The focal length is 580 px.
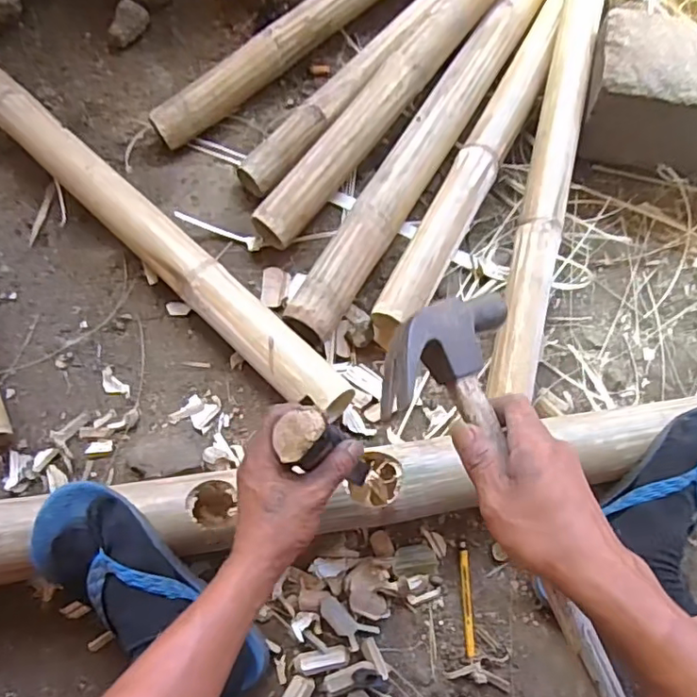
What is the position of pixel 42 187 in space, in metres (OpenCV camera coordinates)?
(-0.389, -0.196, 0.794)

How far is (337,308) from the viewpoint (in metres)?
0.639

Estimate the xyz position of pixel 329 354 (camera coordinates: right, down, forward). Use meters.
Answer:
(-0.021, 0.012, 0.664)

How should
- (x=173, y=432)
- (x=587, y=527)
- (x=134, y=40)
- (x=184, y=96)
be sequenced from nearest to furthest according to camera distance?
(x=587, y=527), (x=173, y=432), (x=184, y=96), (x=134, y=40)

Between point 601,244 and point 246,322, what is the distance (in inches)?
18.19

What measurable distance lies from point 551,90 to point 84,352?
62.2cm

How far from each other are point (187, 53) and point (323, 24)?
193 millimetres

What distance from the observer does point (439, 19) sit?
74.9 cm

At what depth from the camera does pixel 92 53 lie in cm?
86.7

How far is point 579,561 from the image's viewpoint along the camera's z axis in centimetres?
30.7

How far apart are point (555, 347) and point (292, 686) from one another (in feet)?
1.585

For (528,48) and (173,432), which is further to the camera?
(528,48)

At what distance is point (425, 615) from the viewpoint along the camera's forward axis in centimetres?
57.4

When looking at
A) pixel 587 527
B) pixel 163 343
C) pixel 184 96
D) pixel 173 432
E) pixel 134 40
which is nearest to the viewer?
pixel 587 527

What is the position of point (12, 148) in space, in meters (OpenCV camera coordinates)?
(-0.429, -0.245, 0.805)

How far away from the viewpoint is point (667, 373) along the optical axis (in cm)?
69.0

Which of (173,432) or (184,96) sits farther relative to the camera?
(184,96)

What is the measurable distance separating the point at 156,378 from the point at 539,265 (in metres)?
0.441

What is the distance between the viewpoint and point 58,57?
86.2cm

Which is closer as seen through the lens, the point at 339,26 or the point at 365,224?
the point at 365,224

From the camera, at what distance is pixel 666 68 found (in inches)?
27.00

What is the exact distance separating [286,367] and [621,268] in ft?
1.483

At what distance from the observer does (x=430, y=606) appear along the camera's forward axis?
57.6 cm
